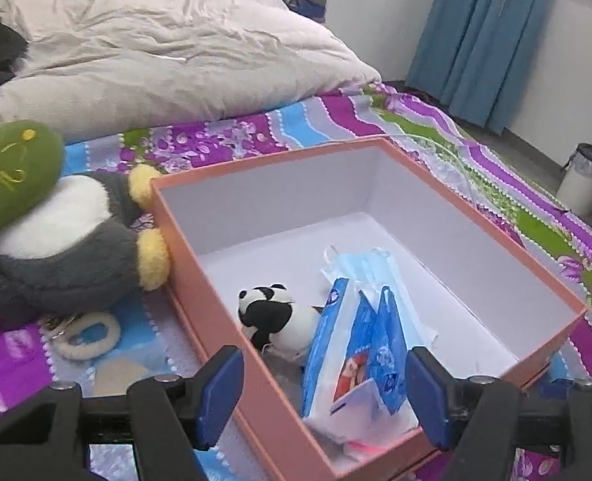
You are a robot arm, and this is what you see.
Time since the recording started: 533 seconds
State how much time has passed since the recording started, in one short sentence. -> 533 seconds have passed since the recording started.
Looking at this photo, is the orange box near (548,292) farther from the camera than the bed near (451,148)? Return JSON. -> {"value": false}
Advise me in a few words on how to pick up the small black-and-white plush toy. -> Grip its soft body gently.
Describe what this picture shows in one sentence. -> Two black gripper fingers are in front of an open pinkish box holding a panda plush and some packages, set on a colorful patterned bedspread with another plush toy beside it.
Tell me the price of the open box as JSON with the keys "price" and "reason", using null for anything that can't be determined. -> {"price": null, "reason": "The price can't be told from the photo."}
